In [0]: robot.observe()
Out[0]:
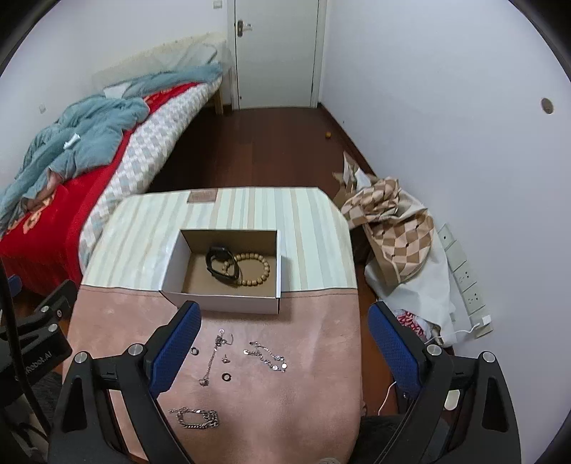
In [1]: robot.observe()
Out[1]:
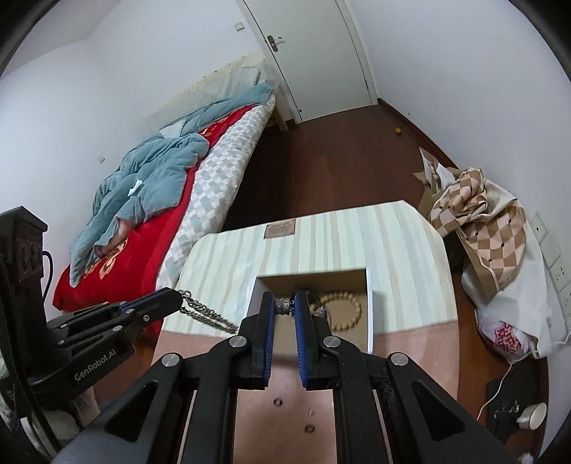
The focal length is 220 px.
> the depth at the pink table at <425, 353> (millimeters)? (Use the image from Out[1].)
237
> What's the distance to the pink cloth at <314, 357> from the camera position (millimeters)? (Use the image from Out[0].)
305
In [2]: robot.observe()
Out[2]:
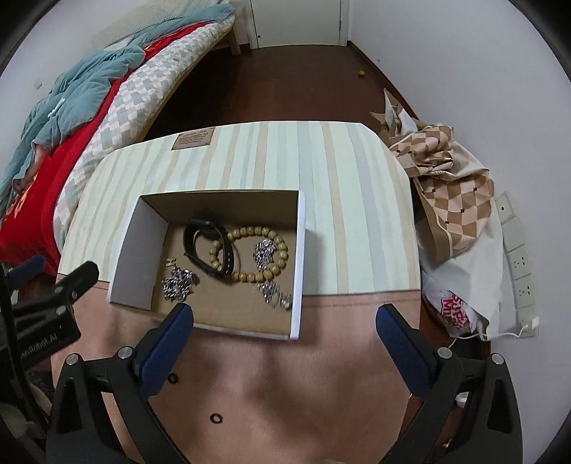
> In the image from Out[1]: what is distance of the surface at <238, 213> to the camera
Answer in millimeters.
1427
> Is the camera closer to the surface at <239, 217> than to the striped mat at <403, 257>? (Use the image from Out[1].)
no
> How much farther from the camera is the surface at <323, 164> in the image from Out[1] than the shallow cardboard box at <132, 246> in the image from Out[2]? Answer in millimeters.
1255
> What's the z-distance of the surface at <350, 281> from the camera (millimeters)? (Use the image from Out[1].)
318
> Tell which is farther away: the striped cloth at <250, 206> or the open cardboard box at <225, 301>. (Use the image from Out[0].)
striped cloth
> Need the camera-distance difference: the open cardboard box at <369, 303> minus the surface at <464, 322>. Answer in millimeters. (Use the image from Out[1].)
-287
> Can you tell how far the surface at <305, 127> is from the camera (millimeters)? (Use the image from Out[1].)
2026
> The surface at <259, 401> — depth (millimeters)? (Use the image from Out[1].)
279
